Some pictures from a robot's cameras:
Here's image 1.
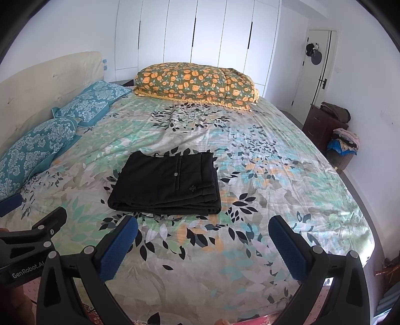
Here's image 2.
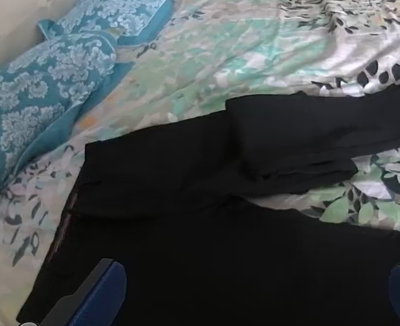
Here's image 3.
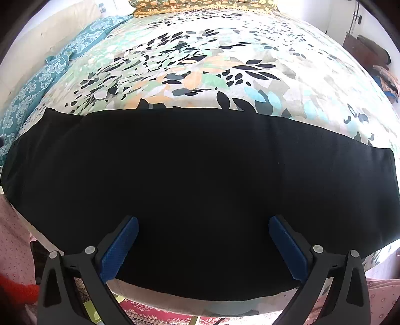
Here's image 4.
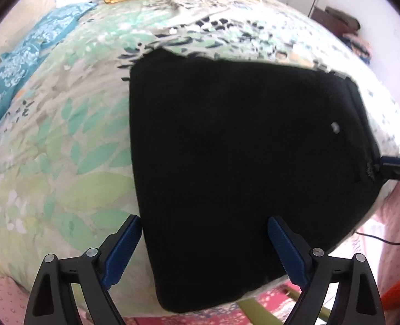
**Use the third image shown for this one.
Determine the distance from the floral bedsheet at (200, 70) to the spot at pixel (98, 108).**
approx 0.18 m

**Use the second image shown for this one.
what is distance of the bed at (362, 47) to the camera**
I'd say 0.58 m.

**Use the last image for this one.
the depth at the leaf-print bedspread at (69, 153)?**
0.16 m, roughly.

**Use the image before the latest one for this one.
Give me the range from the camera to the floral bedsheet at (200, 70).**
It's 0.21 m away.

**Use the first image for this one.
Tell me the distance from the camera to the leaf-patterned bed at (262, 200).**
Approximately 0.45 m.

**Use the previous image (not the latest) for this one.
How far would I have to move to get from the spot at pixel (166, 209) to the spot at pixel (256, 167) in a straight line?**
Just about 0.08 m.

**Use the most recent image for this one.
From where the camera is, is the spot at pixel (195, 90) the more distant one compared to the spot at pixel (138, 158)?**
yes

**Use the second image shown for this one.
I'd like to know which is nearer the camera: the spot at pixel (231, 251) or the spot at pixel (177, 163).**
The spot at pixel (231, 251) sits closer.

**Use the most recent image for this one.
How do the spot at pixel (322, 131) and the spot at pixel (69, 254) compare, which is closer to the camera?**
Pretty sure it's the spot at pixel (69, 254).

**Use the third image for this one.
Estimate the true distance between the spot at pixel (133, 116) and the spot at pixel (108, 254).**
roughly 0.15 m

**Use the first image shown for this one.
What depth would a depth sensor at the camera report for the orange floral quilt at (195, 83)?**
0.94 m from the camera.

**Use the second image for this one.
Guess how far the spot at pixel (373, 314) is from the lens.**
Its depth is about 0.25 m.

